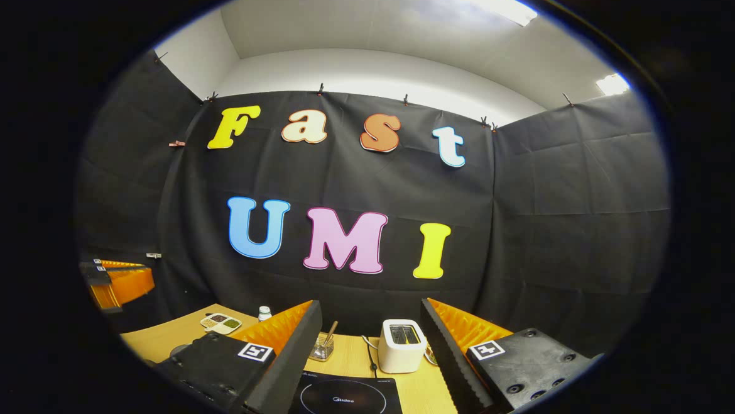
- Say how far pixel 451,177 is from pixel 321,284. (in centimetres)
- 94.5cm
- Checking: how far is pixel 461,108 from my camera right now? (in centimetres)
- 128.2cm
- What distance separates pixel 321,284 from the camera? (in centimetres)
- 88.6cm
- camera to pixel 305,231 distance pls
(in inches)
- 36.6in
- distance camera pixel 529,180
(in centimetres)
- 89.4cm
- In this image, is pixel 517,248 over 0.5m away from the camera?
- Yes
